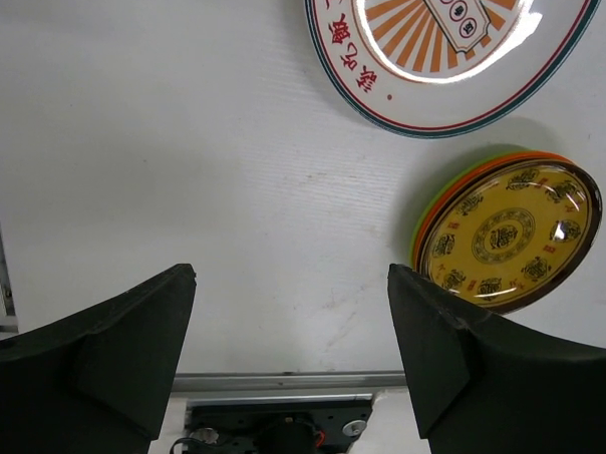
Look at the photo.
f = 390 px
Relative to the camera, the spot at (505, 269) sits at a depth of 33.9 centimeters.
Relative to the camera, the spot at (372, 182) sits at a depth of 29.2 centimeters.
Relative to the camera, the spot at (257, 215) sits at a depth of 28.8 centimeters.
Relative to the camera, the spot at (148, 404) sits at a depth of 10.7 centimeters.
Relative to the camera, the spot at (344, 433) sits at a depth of 46.4 centimeters.
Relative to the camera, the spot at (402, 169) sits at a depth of 29.1 centimeters.
